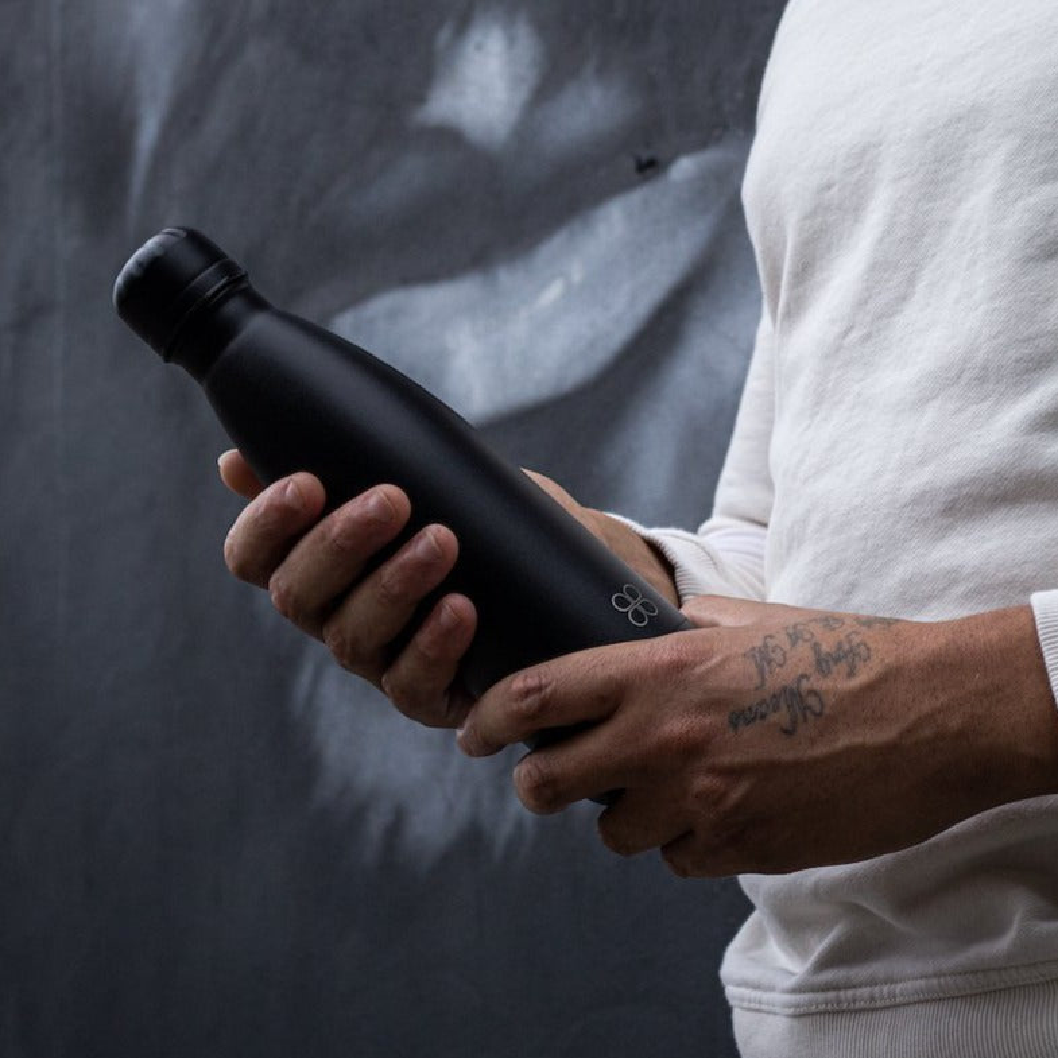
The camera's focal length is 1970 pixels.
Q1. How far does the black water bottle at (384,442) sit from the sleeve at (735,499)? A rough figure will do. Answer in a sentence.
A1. Going straight from the sleeve at (735,499) to the black water bottle at (384,442) covers 0.24 m.

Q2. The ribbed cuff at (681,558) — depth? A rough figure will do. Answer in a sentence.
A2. The ribbed cuff at (681,558) sits 0.76 m from the camera.

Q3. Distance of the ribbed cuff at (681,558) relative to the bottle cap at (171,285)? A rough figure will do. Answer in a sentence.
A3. In the real scene, the bottle cap at (171,285) and the ribbed cuff at (681,558) are separated by 0.23 m, point to point.

